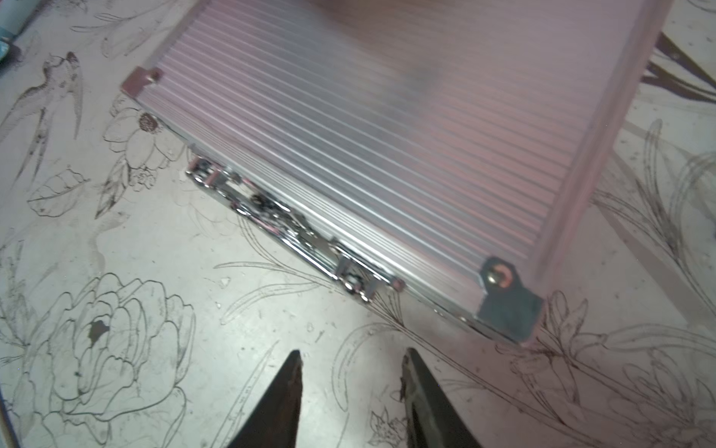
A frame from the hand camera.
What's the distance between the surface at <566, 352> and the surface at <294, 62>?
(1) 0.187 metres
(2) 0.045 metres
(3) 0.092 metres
(1)
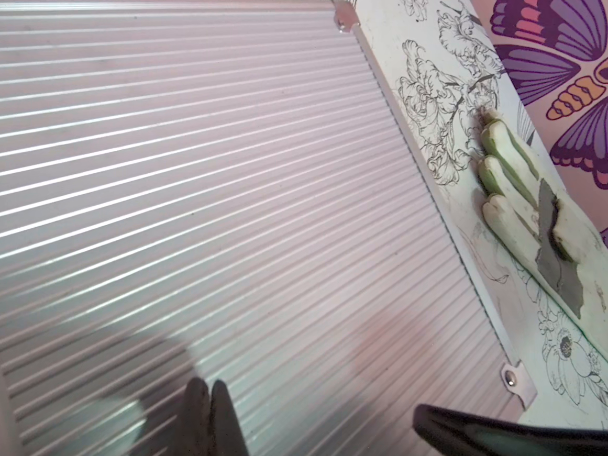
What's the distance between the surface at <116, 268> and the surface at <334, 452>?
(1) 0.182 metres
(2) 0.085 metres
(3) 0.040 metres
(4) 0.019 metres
(2)
